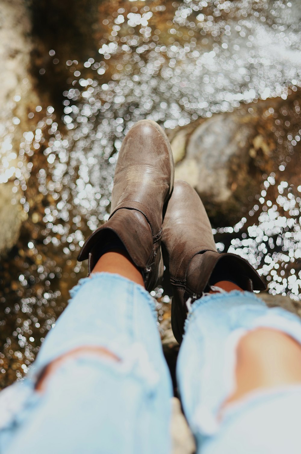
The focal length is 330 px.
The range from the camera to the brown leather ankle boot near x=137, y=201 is 500 mm.
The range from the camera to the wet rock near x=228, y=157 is 584 mm.
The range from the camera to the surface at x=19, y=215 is 618 mm.
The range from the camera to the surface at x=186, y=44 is 677 mm.
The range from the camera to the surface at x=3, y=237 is 602 mm.
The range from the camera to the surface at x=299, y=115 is 605 mm.
